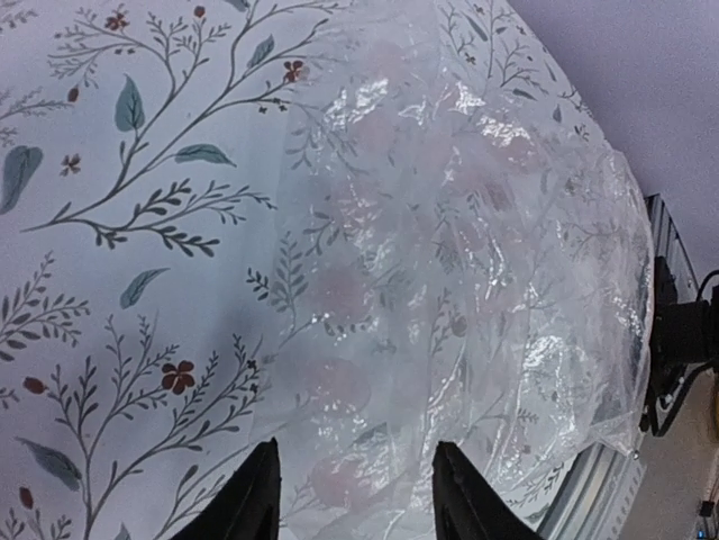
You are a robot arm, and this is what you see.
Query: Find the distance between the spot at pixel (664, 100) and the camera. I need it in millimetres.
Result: Estimated at 329 mm.
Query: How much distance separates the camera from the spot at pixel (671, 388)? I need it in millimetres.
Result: The spot at pixel (671, 388) sits about 328 mm away.
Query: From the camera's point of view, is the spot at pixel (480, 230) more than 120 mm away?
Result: yes
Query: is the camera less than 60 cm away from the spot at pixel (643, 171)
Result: yes
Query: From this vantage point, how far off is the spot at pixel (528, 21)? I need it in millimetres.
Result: 379 mm.
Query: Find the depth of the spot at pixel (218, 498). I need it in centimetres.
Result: The depth is 6.4 cm.
